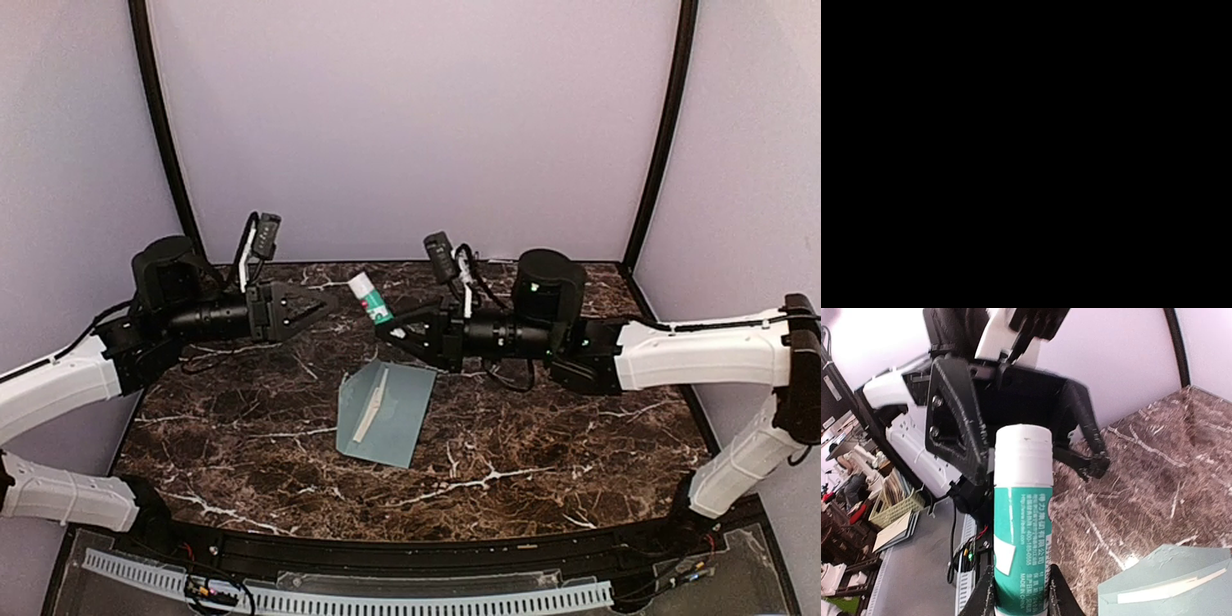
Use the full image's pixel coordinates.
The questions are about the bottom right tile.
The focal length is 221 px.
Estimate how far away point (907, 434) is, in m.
0.420
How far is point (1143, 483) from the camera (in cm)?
40.0
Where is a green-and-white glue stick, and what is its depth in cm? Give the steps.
Pixel: (1021, 527)
Edges: (993, 520), (1050, 520)
Span in pixels = 1050 - 993 = 57 px
True span ≈ 2.1 cm
Depth = focal length * true span / span in pixels = 221 * 2.1 / 57 = 8.1 cm
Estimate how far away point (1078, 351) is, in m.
0.540
